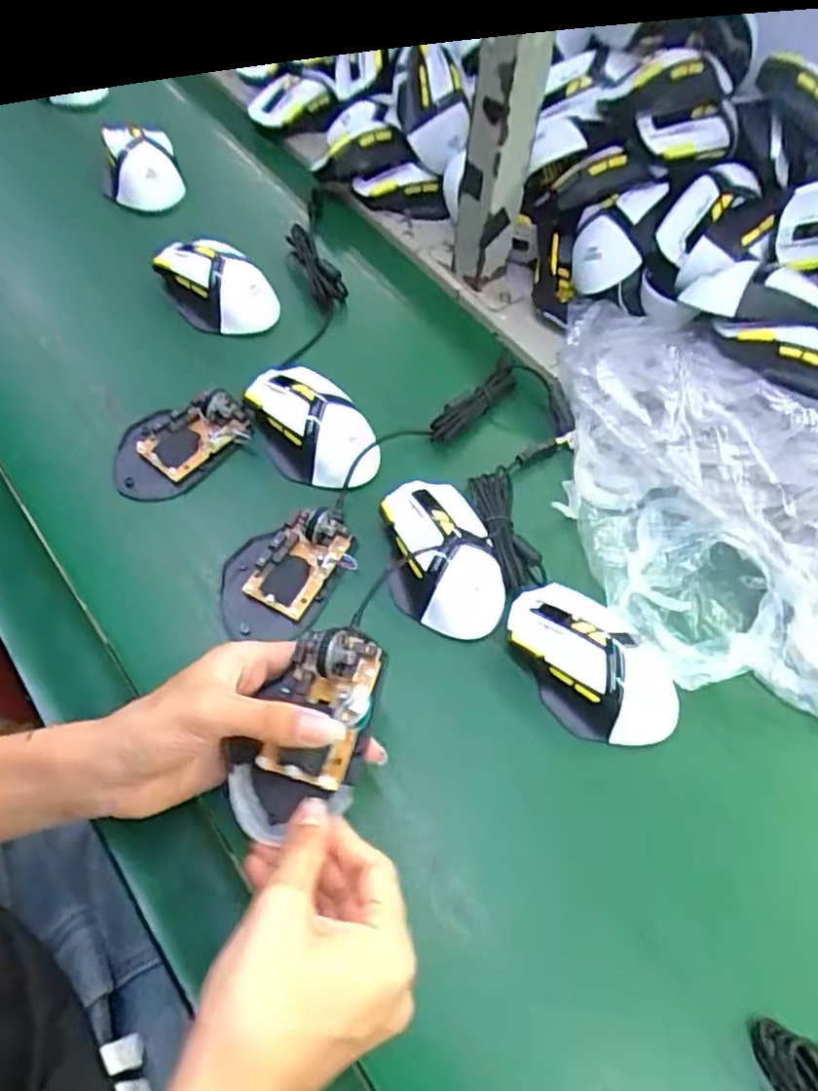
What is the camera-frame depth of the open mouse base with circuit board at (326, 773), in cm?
35.2
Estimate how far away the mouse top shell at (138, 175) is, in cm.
64.5
